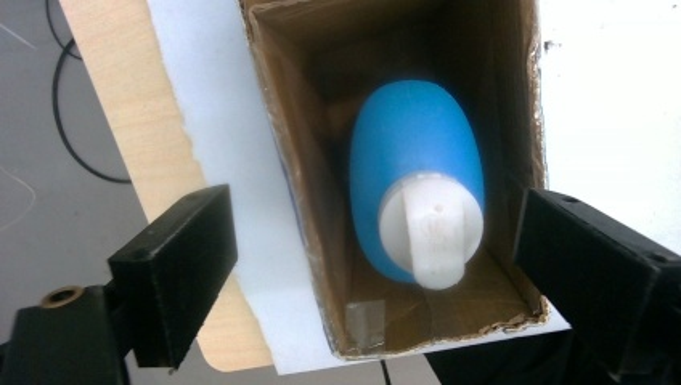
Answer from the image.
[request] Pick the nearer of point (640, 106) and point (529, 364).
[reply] point (640, 106)
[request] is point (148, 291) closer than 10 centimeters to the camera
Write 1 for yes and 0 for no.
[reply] 1
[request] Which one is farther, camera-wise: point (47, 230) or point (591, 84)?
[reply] point (47, 230)
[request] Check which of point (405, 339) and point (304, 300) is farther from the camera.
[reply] point (304, 300)
